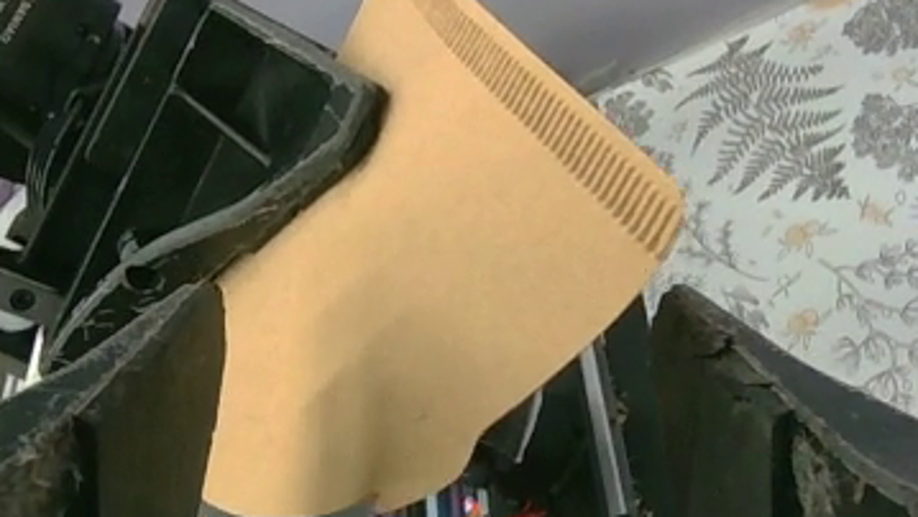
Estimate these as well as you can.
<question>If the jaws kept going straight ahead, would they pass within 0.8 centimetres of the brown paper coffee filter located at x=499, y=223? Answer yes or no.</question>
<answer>no</answer>
